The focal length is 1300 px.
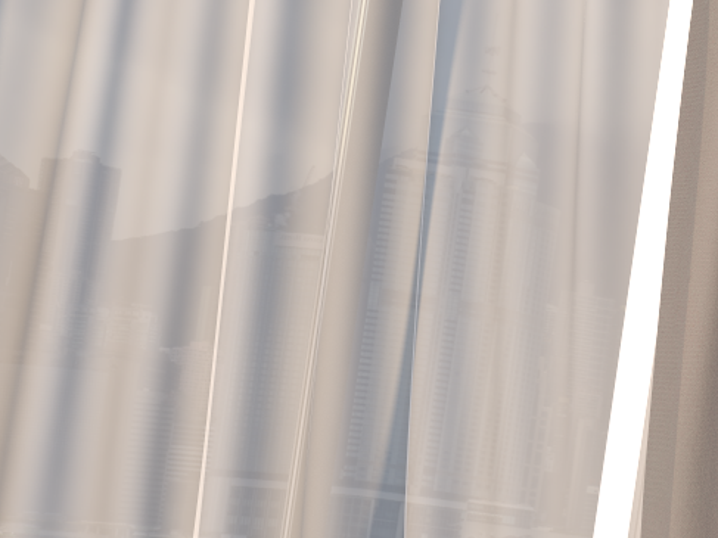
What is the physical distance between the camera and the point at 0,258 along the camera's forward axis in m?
2.21

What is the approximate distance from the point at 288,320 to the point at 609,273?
28.5 inches

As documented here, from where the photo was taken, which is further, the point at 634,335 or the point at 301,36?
the point at 634,335

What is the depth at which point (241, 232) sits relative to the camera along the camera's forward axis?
244cm

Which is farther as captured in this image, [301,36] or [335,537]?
[335,537]

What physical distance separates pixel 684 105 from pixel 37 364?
4.46 feet

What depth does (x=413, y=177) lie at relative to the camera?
2.44 metres

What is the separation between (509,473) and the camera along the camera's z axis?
267cm

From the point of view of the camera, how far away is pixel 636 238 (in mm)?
2692

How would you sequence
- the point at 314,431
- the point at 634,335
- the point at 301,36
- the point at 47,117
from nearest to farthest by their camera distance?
the point at 47,117
the point at 301,36
the point at 314,431
the point at 634,335

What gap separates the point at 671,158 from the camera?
2.72 meters

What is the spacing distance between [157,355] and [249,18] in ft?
1.99

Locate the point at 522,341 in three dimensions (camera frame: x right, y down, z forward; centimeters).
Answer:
(33, 15, 264)

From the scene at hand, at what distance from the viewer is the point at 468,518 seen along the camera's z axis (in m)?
2.61

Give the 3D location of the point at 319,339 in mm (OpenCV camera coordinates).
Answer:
(-70, 131, 2496)

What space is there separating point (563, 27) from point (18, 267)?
43.5 inches

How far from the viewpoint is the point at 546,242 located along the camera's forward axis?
8.56ft

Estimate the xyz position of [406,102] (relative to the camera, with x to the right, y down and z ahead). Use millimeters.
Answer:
(87, -310, 2430)

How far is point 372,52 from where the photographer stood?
2.48 meters

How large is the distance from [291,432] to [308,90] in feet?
2.01

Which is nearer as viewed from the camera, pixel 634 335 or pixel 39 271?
pixel 39 271

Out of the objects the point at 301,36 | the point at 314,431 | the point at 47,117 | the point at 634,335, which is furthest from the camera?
the point at 634,335

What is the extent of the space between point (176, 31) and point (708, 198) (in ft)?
3.83
